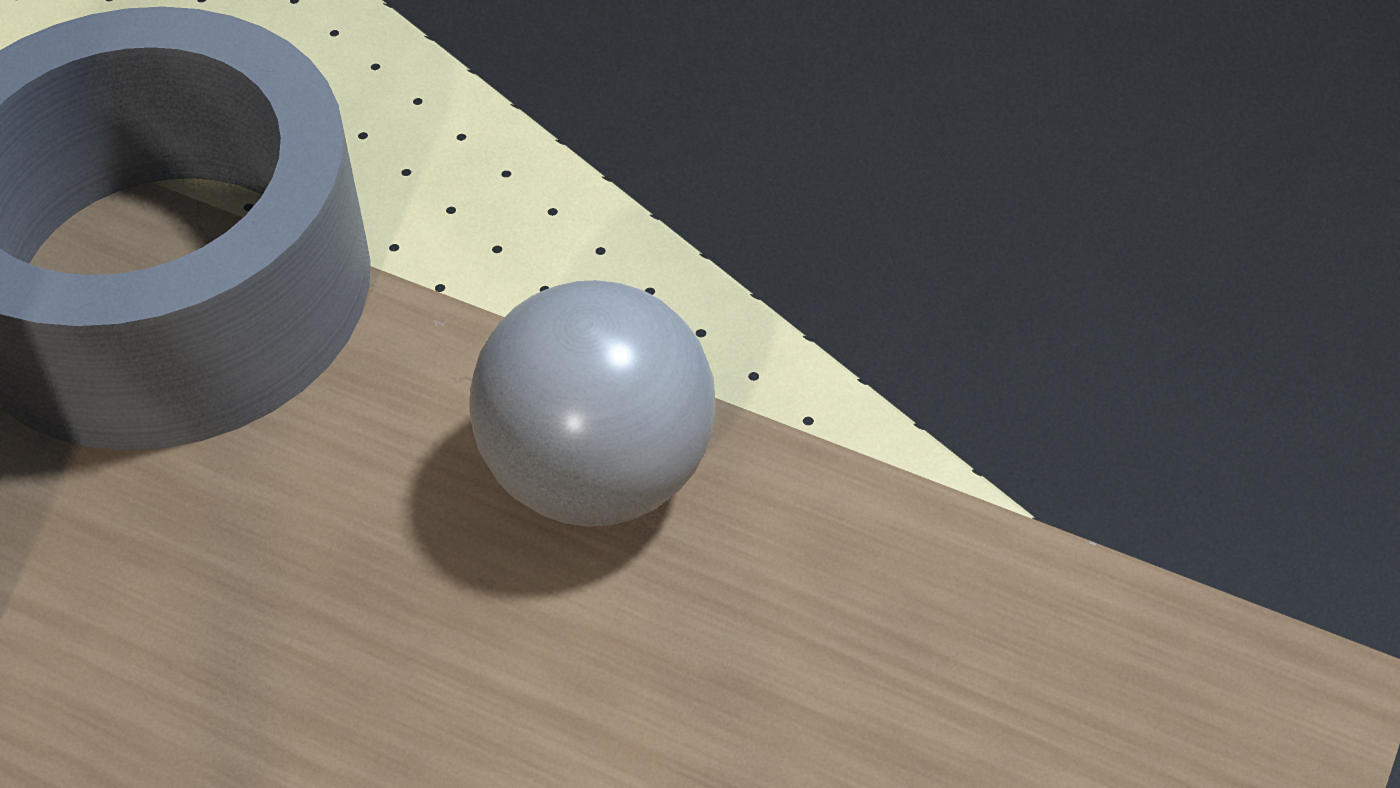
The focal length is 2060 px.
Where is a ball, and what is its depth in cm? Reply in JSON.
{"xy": [592, 403], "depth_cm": 44.8}
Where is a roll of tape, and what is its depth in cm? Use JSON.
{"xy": [208, 304], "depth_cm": 47.2}
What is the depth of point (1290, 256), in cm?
172.9
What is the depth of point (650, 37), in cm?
189.9
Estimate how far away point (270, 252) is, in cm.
47.9
